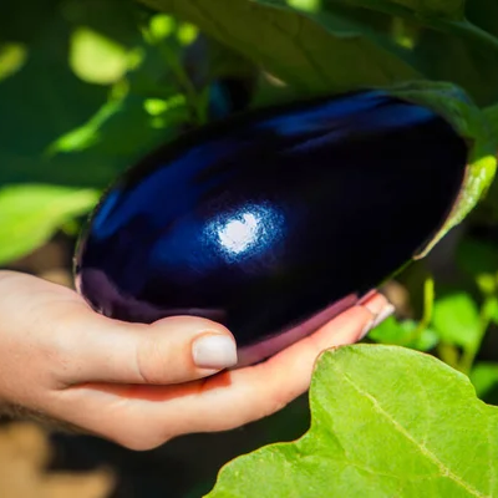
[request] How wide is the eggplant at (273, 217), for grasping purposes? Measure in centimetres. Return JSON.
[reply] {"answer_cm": 7.9}
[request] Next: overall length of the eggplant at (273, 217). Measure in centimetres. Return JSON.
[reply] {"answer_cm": 14.5}
